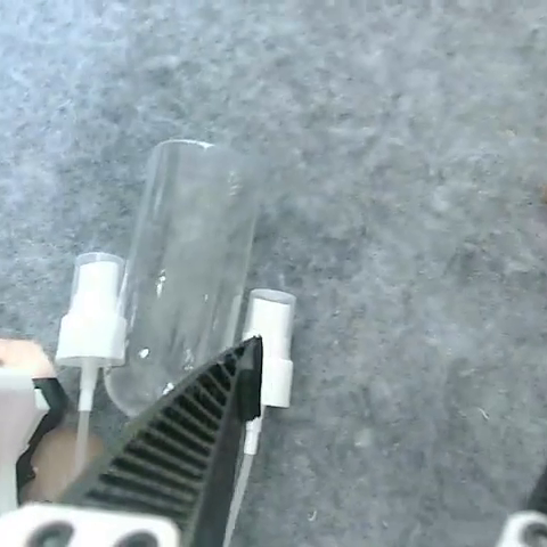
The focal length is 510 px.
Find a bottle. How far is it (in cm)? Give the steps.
Pixel: (187, 262)
Endpoints: (125, 271), (241, 292)
Apparent size = sqrt((241 - 125)^2 + (292 - 271)^2) = 118 px
Actual size: about 5.0 cm
Depth = focal length * actual size / apparent size = 510 * 5.0 / 118 = 21.6 cm
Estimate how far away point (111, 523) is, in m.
0.072
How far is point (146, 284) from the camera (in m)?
0.212
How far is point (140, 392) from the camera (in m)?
0.201
